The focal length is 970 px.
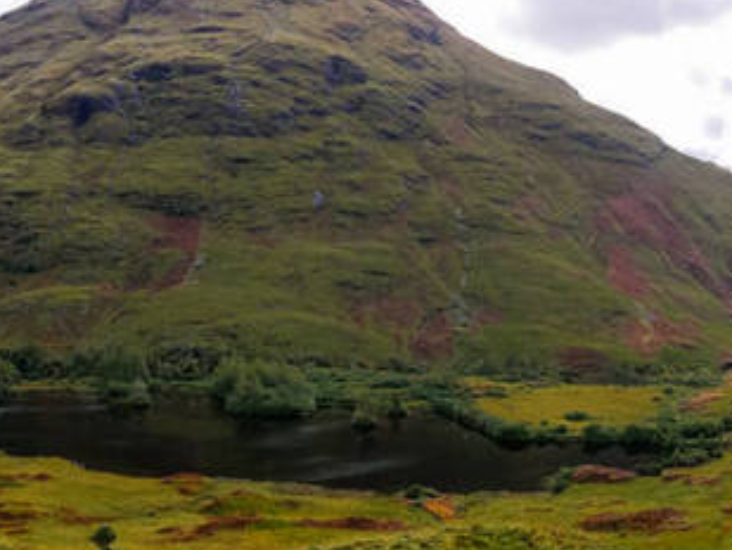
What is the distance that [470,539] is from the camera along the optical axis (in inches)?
1547

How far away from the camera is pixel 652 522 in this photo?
60833 mm

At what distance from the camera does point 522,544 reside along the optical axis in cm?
3892

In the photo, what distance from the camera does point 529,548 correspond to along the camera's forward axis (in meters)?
38.4

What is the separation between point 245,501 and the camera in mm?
78802

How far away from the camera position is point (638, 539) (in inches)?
2044

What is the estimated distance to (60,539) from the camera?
57.6 meters

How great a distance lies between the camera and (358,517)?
7578cm

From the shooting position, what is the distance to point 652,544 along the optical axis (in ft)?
158
